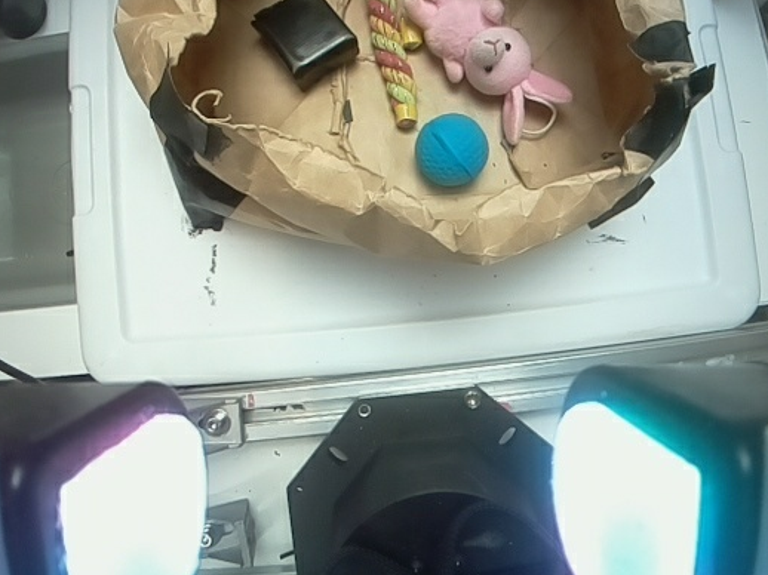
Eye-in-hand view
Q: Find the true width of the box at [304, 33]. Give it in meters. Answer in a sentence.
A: A gripper closing on the box at [304, 33] needs an opening of about 0.040 m.
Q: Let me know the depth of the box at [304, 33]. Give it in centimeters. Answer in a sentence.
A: The box at [304, 33] lies at roughly 27.3 cm from the camera.
